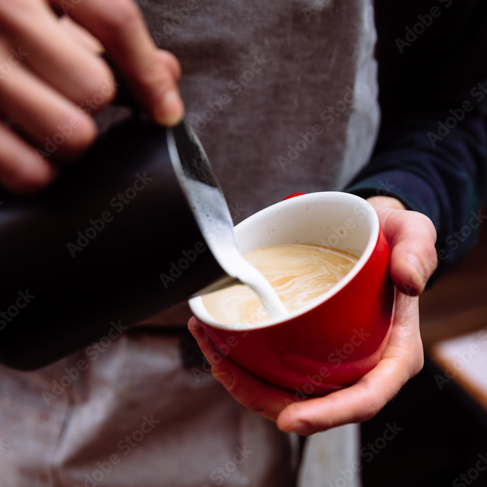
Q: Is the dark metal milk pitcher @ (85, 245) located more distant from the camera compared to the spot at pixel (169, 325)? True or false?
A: false
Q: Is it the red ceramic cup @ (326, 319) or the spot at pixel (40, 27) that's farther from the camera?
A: red ceramic cup @ (326, 319)
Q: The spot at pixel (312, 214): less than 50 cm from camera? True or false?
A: true
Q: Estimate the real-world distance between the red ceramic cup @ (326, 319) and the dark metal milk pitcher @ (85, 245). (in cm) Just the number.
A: 10.0
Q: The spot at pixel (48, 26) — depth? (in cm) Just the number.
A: 19.6
